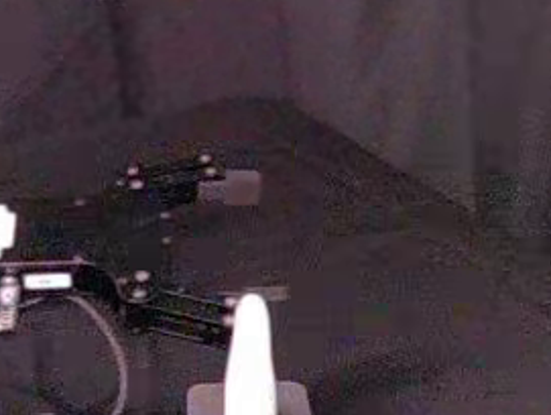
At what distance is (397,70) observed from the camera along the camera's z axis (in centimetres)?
91.4

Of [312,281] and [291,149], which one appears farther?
[291,149]

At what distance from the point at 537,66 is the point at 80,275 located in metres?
0.650

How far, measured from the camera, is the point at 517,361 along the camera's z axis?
494 mm

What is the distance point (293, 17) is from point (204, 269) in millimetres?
394

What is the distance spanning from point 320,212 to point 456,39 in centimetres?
34.5

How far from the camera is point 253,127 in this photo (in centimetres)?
84.0

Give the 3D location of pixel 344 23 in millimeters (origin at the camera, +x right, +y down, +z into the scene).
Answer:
(76, -205, 886)

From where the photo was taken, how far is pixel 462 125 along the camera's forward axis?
94.9 centimetres

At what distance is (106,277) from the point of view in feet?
1.239

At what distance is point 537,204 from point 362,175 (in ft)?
1.045

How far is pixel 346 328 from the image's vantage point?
0.527 m

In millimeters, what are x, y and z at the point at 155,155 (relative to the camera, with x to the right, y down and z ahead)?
(-119, -51, 783)

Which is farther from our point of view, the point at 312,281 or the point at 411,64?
the point at 411,64

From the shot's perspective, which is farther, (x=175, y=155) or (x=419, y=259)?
(x=175, y=155)

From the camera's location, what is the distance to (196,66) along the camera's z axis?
88.3 centimetres

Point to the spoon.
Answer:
(251, 357)

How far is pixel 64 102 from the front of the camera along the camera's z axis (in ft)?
2.736
